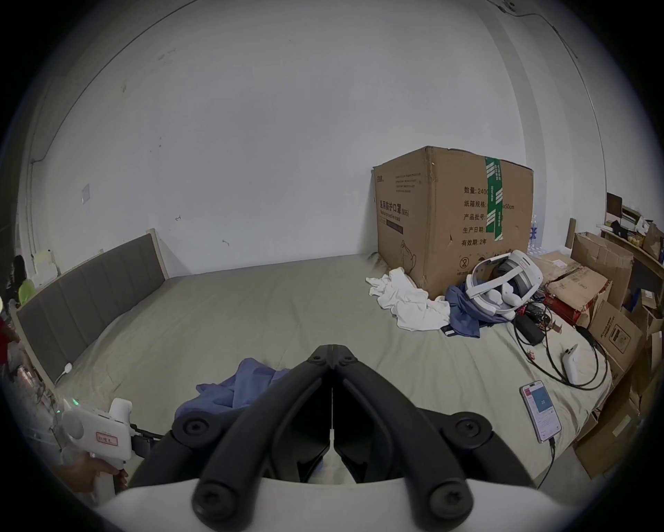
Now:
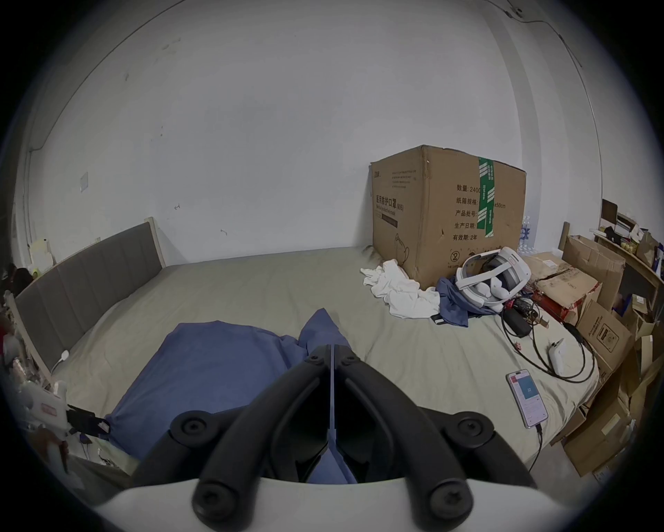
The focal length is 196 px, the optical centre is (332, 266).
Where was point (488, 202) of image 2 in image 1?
[496, 203]
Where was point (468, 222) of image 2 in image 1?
[477, 226]
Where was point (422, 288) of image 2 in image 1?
[431, 297]
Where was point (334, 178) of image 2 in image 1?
[336, 184]
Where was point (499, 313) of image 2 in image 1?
[511, 320]
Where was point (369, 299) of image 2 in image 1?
[376, 311]
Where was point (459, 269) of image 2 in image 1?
[468, 276]
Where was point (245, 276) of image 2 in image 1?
[248, 288]
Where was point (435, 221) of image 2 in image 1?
[443, 226]
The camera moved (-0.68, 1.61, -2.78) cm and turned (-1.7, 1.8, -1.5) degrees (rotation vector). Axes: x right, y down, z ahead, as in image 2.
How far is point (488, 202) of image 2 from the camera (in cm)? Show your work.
Same point in image 1: (496, 203)
Lens distortion: too large to triangulate
Estimated depth: about 52.1 cm
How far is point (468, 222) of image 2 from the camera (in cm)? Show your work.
Same point in image 1: (477, 226)
Lens distortion: too large to triangulate
Estimated depth: about 54.7 cm
